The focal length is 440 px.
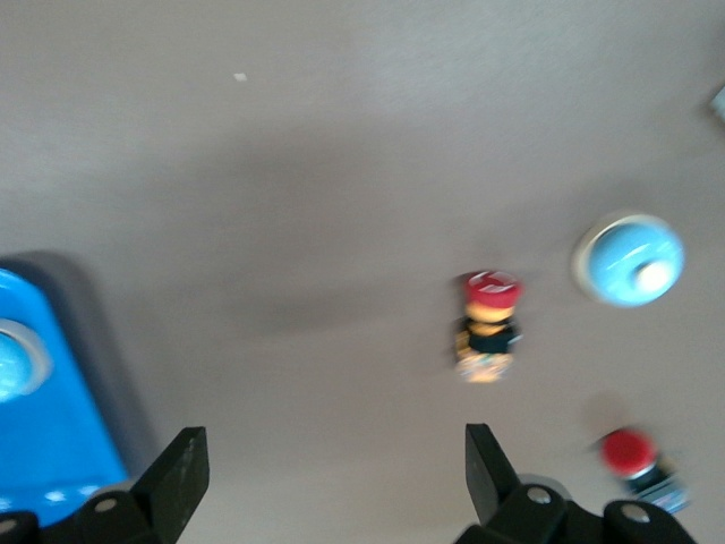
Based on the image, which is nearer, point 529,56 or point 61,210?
point 529,56

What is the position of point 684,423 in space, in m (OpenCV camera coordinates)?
(0.273, 0.128, 0.370)

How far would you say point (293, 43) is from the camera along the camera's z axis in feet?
0.895

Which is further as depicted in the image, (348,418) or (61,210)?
(348,418)

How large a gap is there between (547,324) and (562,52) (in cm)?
19.1

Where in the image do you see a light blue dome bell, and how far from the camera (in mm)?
(628, 260), 285 mm

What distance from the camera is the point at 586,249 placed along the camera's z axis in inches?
12.23

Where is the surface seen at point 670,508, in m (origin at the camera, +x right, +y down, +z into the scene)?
(0.255, 0.196, 0.363)

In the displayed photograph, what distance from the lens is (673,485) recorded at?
35.8 cm

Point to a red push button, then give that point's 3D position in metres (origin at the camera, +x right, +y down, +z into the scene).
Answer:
[632,453], at (0.218, 0.146, 0.353)

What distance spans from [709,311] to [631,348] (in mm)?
62

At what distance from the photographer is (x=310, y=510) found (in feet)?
1.351

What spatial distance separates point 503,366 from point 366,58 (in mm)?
234

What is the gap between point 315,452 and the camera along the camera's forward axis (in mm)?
387

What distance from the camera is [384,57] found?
10.82 inches

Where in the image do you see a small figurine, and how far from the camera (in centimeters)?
(489,326), 31.2 centimeters

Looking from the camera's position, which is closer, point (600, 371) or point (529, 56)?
point (529, 56)

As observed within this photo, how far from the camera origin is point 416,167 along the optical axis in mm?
298

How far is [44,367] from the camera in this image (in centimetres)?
35.0

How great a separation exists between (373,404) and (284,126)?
22.9 centimetres
